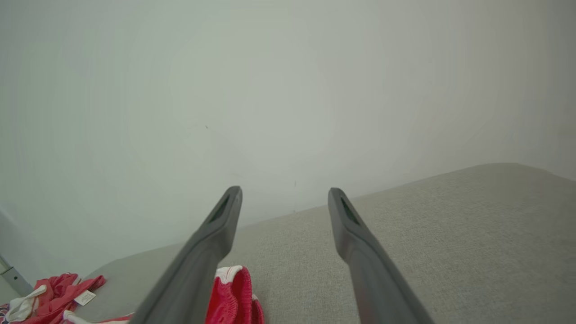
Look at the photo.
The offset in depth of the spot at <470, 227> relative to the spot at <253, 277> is -71 millimeters.
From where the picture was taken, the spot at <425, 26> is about 506 millimeters away.
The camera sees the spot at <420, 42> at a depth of 517 millimeters.
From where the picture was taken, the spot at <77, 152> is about 719 millimeters away.
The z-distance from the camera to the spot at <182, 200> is 726 millimeters.
